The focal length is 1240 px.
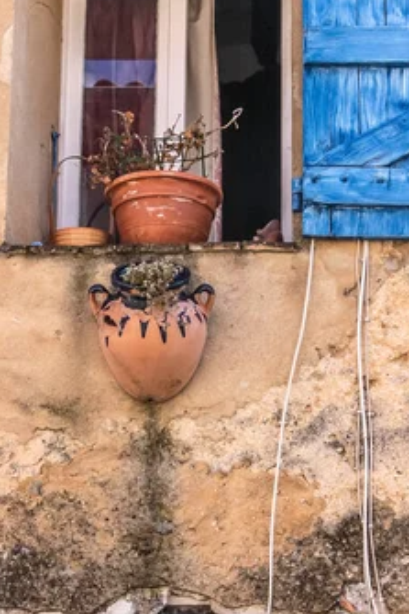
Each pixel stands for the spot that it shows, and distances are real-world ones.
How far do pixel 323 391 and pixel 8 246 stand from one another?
1260 millimetres

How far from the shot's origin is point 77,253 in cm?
453

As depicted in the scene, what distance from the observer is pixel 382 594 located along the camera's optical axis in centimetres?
413

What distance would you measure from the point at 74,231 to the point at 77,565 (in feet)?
4.23

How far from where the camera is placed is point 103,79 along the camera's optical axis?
5.39 meters

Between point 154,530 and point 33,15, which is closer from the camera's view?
point 154,530

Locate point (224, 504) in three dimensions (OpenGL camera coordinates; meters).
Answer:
(0.07, -0.69, -4.26)

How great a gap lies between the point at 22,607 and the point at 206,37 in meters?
2.60

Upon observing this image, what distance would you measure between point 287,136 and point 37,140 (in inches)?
41.1

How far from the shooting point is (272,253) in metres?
4.46

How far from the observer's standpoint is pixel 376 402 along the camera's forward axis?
4.30 metres

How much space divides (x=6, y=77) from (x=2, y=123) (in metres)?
0.19

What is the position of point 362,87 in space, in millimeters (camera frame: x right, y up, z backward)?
(575, 801, -4516)

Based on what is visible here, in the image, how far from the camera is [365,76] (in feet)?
14.8

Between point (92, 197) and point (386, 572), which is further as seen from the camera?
point (92, 197)

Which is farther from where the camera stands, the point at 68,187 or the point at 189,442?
the point at 68,187

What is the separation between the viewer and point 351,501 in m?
4.23

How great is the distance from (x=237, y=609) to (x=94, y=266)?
52.1 inches

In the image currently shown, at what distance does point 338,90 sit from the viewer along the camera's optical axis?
452cm

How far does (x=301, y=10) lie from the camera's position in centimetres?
467

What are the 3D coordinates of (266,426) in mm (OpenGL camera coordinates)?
(218, -417, -4309)
